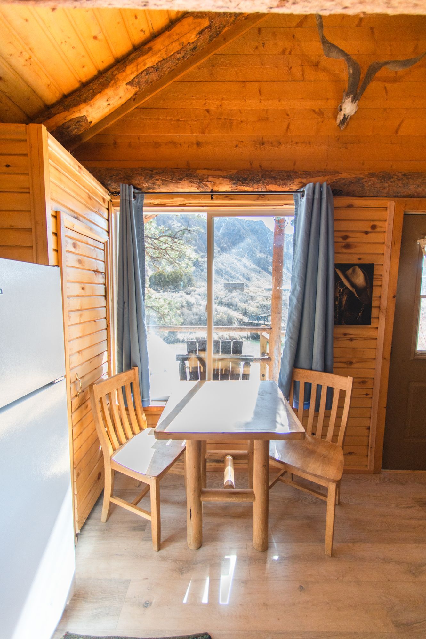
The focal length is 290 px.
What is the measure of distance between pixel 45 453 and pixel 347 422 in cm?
218

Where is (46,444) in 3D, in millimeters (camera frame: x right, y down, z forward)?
(-698, 525, 1220)

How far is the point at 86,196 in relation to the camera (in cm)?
200

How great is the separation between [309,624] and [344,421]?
111cm

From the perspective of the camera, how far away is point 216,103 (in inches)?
90.4

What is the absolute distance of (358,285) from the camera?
2.40 meters

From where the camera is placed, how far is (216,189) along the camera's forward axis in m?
2.34

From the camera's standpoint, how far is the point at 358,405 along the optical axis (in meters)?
2.50

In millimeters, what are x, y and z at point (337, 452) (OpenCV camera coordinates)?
(823, 885, 1931)

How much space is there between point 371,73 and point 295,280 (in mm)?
1487

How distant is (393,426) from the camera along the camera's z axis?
8.35 ft

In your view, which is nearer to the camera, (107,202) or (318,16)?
(318,16)

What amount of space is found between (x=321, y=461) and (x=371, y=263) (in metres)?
1.59

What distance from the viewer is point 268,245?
2562 millimetres

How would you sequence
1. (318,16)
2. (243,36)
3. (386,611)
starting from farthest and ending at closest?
1. (243,36)
2. (318,16)
3. (386,611)

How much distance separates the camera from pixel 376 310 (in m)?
2.43

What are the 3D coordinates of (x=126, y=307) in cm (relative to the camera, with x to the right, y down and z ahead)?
(-69, -10, 231)

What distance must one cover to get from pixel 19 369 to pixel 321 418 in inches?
76.4

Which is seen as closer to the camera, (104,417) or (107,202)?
(104,417)

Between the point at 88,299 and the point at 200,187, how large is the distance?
1.23 m

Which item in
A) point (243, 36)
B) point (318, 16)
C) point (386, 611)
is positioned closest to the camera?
point (386, 611)

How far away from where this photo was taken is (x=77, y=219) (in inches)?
74.0
